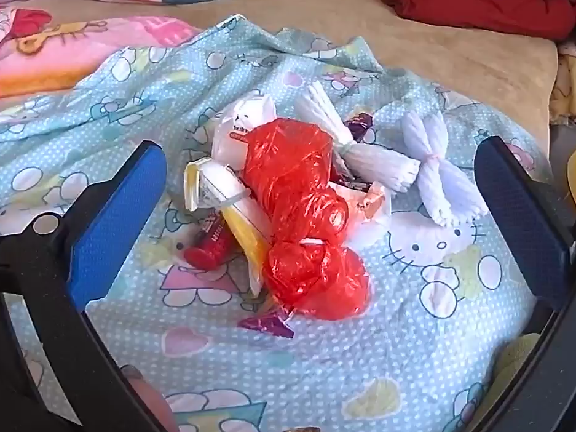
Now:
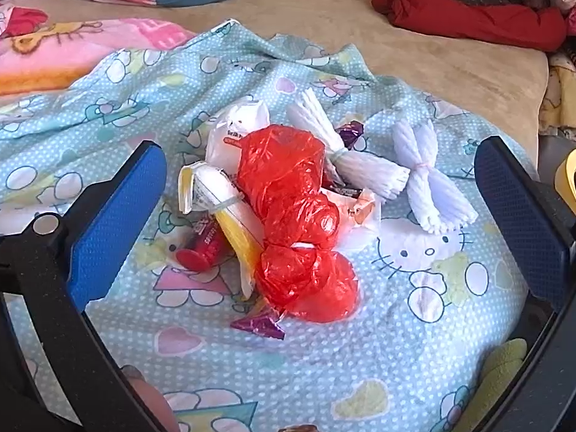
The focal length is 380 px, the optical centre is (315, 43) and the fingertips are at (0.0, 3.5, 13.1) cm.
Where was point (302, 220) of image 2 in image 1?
[310, 216]
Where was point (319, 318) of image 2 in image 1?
[329, 315]
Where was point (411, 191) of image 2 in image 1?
[422, 184]
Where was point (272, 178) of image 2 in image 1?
[278, 173]
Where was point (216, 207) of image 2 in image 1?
[223, 204]
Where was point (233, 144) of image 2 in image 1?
[239, 139]
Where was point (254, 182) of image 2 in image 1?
[261, 177]
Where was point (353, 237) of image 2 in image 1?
[363, 232]
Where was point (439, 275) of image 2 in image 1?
[451, 269]
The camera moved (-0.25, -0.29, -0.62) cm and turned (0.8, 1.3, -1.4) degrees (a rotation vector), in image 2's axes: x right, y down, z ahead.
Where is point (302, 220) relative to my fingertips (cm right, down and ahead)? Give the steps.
Match in image 1: (310, 216)
Lens distortion: too large to triangulate
Depth ≈ 22.7 cm
Right of the camera ≈ -0.8 cm
Down from the camera ≈ 11.5 cm
Offset = (right, down, depth) − fingertips = (-0.8, 11.5, 22.7) − (0.0, 3.5, 13.1) = (-0.8, 8.0, 9.6) cm
Between the fingers? no
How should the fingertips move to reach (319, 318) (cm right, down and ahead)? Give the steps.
Match in image 1: (329, 315)
Lens distortion: too large to triangulate
Depth ≈ 20.5 cm
Right of the camera ≈ 0.3 cm
Down from the camera ≈ 18.4 cm
Offset = (right, down, depth) − fingertips = (0.3, 18.4, 20.5) − (0.0, 3.5, 13.1) = (0.3, 14.9, 7.4) cm
Between the fingers? no
